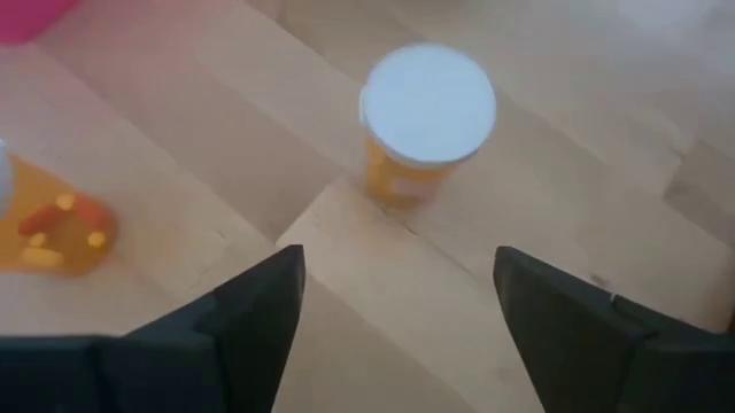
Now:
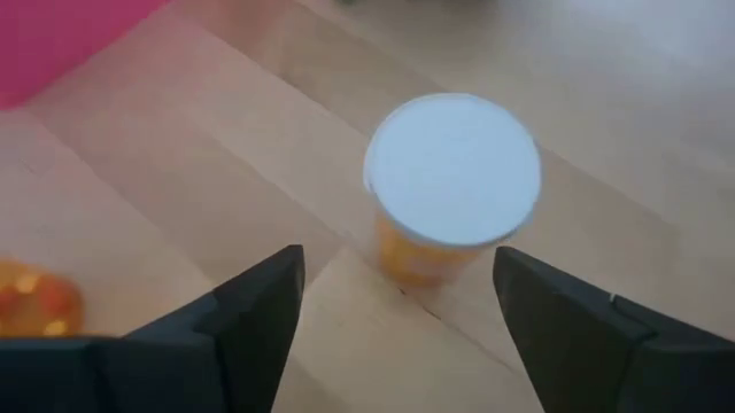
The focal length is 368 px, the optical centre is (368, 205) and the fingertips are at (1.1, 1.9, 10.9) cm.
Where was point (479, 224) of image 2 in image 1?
[450, 146]
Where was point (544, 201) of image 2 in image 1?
[501, 130]
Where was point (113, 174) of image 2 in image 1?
[127, 109]
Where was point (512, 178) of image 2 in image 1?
[475, 112]
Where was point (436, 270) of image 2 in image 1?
[417, 189]
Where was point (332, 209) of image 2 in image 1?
[328, 143]
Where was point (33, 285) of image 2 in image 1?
[71, 203]
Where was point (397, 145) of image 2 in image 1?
[389, 86]
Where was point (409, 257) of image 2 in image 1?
[394, 179]
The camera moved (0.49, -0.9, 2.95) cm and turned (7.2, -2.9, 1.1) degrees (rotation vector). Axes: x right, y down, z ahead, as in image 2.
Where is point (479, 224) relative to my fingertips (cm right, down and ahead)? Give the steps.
Same point in image 1: (450, 146)
Lens distortion: small
With the camera's turn undone = (450, 146) rotated by (-7.2, 2.9, -1.1) degrees = (468, 191)
Parallax in y = 191 - 224 = -33 px
Pixels from centre = 191 - 205 = -14 px
Depth = (focal length * move down - pixels from centre * move ahead) / parallax = (368 * (-0.9) - (-14) * 2.95) / (-33) = (-331.2 - (-41.3)) / (-33) = -289.9 / (-33) = 8.8 cm
Right of the camera = (x - centre x) * depth / focal length = (479 - 368) * 8.8 / 368 = 2.7 cm
Down from the camera = (y - centre y) * depth / focal length = (224 - 205) * 8.8 / 368 = 0.5 cm
From the fingertips = (right, down, depth) - fingertips = (2.7, 0.5, 8.8) - (1.1, 1.9, 10.9) = (1.6, -1.4, -2.1) cm
Between the fingers? no
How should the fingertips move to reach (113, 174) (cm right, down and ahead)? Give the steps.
Same point in image 1: (127, 109)
Lens distortion: small
With the camera's turn undone = (127, 109) rotated by (-7.2, 2.9, -1.1) degrees = (157, 163)
Parallax in x = 157 - 113 = 44 px
Pixels from centre = 157 - 368 = -211 px
Depth = (focal length * move right - pixels from centre * move ahead) / parallax = (368 * 0.49 - (-211) * 2.95) / 44 = (180.32 - (-622.45)) / 44 = 802.77 / 44 = 18.2 cm
Right of the camera ~ -12.8 cm
Down from the camera ~ -1.5 cm
From the fingertips = (right, down, depth) - fingertips = (-12.8, -1.5, 18.2) - (1.1, 1.9, 10.9) = (-13.9, -3.4, 7.3) cm
Between the fingers? no
